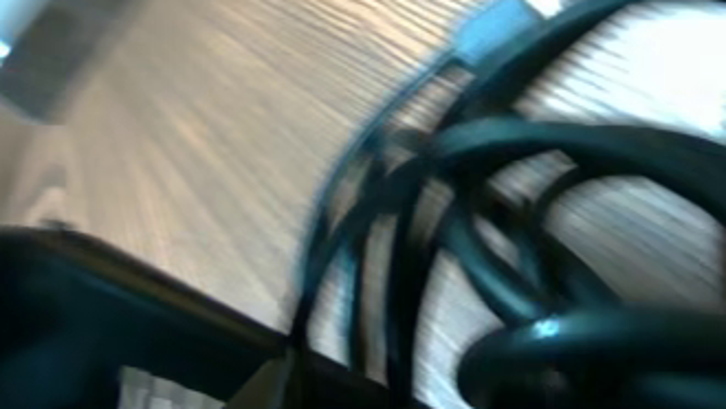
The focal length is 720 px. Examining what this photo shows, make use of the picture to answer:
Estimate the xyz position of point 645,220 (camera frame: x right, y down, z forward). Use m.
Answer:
(0.057, 0.003, 0.141)

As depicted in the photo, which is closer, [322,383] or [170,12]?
[322,383]

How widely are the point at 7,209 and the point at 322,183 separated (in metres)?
0.502

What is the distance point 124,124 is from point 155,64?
0.043 metres

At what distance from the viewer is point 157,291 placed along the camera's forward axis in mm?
105

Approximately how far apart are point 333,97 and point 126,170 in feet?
0.664

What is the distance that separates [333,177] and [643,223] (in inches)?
4.24

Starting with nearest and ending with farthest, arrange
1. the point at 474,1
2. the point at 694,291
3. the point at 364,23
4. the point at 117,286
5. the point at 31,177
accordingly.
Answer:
the point at 117,286, the point at 694,291, the point at 474,1, the point at 364,23, the point at 31,177

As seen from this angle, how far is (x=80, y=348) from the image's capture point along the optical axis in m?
0.096

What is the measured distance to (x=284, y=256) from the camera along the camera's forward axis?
0.250 meters

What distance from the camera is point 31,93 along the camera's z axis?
0.109 m

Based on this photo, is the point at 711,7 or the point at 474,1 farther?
the point at 474,1

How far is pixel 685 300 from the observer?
0.432 feet

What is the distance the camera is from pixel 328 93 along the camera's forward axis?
253 millimetres

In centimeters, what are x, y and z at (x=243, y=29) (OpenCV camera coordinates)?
(-5.5, -8.1, 32.8)

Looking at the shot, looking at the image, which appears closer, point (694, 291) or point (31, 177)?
point (694, 291)

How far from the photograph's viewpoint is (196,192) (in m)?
0.323

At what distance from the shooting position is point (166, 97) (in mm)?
388

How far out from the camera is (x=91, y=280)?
97mm

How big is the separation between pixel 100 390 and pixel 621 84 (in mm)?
117

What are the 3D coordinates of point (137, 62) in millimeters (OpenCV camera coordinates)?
(-141, -90, 451)

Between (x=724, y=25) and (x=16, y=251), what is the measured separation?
130 mm

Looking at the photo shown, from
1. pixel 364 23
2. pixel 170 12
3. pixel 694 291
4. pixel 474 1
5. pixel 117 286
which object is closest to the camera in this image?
pixel 117 286
